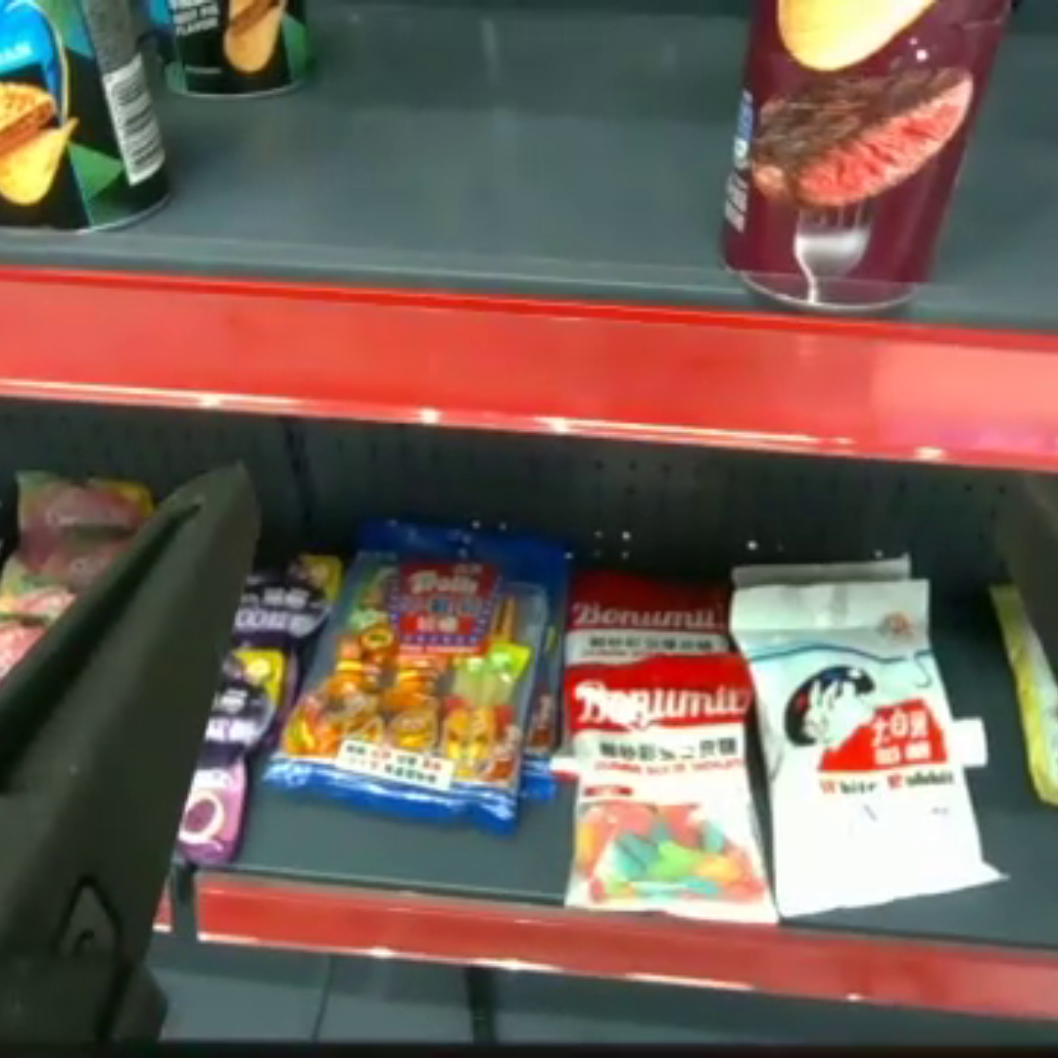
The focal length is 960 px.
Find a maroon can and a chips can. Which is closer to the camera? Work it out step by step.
Maroon can: at (868, 69), depth ≈ 23.7 cm
Chips can: at (233, 42), depth ≈ 38.9 cm
Compare the depths: 23.7 < 38.9
Answer: maroon can
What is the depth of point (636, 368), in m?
0.289
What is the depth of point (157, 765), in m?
0.096
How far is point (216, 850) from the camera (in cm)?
58.9
